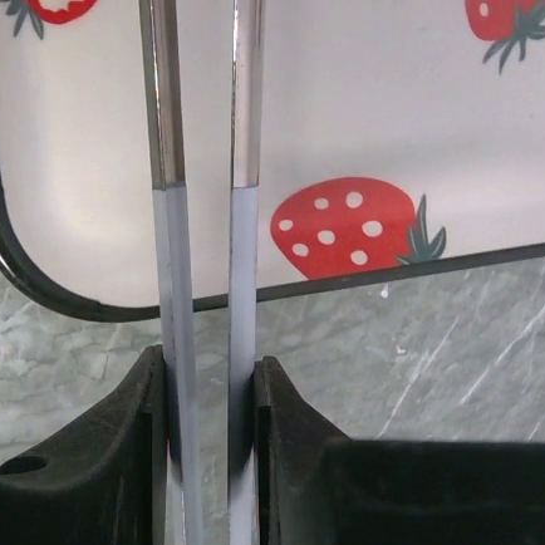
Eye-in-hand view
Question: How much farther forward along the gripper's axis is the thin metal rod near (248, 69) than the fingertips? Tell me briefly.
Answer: About 4.7 cm.

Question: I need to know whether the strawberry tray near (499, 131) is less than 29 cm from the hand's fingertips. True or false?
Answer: true

